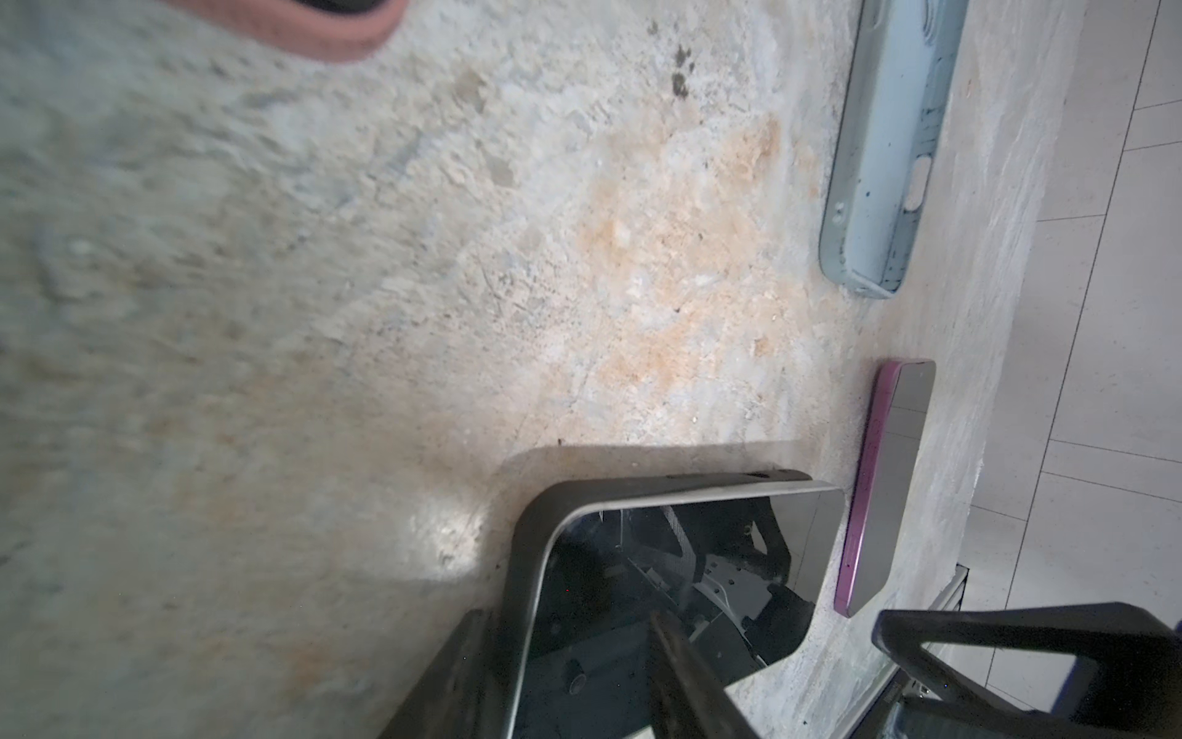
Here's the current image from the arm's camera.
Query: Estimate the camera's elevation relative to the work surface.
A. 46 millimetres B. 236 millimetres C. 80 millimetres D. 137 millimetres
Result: C
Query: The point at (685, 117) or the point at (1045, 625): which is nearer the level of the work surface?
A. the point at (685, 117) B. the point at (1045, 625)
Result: A
